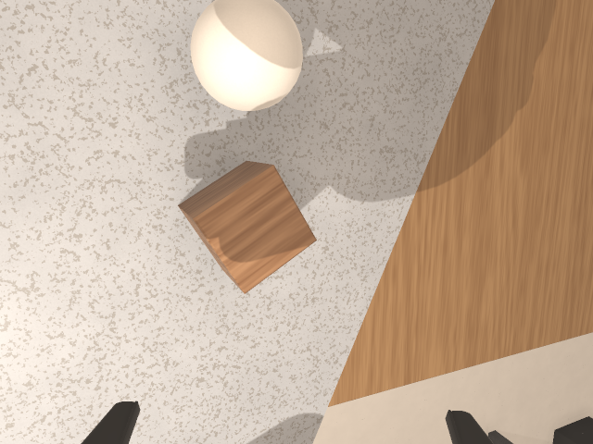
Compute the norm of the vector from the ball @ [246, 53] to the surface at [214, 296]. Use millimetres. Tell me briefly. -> Looks like 145 millimeters.
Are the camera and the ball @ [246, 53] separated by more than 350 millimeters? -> nope
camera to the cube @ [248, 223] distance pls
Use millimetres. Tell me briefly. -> About 213 millimeters.
